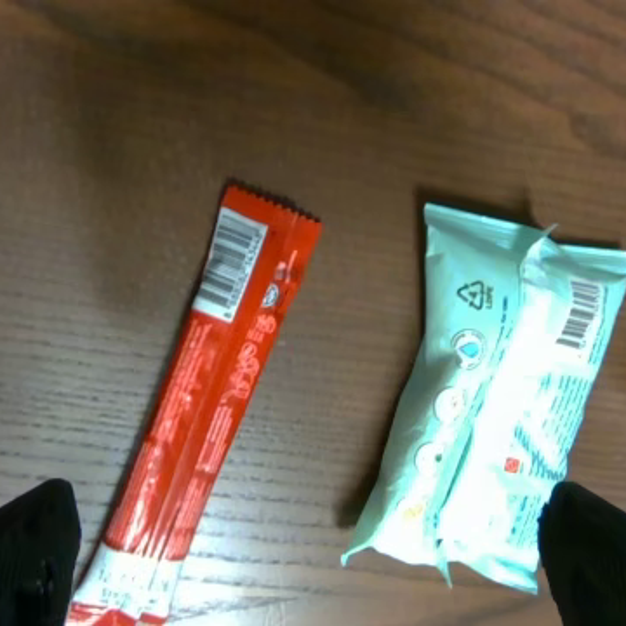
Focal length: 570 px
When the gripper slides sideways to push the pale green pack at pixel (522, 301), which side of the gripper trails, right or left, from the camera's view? Left
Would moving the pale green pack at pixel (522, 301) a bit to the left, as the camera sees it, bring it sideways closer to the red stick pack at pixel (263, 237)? Yes
